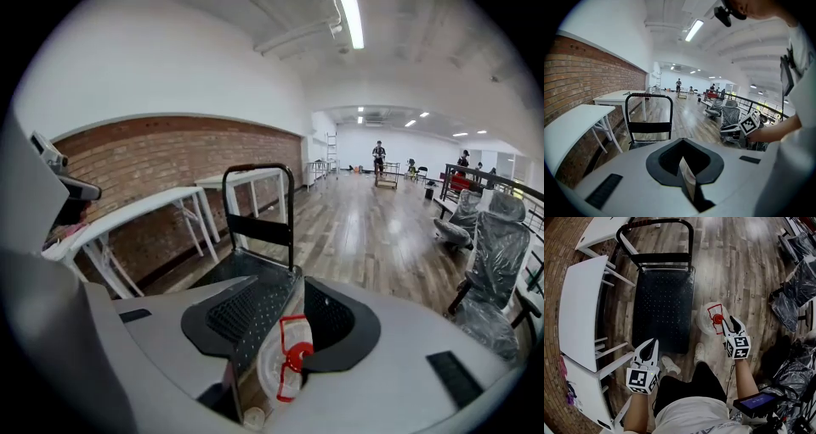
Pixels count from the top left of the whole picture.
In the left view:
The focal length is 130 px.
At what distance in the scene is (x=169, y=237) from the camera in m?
1.02

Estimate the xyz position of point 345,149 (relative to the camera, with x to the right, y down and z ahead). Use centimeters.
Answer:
(296.5, -292.8, 485.3)

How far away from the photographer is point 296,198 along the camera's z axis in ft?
8.91

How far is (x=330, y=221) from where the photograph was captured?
5.558 ft

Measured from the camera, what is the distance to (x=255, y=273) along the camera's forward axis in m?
0.80

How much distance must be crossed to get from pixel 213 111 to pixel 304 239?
1685mm

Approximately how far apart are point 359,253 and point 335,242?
0.867ft

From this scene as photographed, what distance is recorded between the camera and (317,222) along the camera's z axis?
5.627ft

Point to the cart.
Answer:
[254, 275]

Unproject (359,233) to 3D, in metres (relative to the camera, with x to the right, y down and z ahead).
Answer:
(0.967, 0.206, 1.368)

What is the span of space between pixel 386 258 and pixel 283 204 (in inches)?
50.43

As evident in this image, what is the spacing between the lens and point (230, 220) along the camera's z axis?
857 millimetres

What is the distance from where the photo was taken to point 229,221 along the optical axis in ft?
2.86

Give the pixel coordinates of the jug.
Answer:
(285, 360)

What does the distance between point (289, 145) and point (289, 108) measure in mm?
773

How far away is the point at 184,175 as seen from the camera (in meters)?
1.06

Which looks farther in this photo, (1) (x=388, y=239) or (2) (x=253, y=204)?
(2) (x=253, y=204)

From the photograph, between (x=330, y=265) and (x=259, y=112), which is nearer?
(x=330, y=265)

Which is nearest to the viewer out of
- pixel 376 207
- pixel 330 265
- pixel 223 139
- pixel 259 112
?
pixel 330 265
